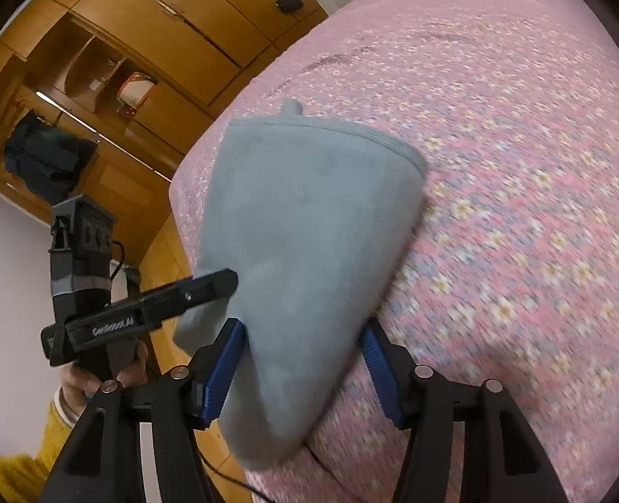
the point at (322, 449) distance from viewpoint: 10.0 cm.
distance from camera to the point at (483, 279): 8.7 cm.
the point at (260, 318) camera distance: 11.8 cm.
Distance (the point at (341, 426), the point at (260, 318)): 6.8 cm.
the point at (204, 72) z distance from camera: 127.9 cm.
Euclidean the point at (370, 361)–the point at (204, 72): 187.3 cm.
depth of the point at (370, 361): 9.4 cm.
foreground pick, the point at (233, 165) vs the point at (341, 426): The point at (341, 426).
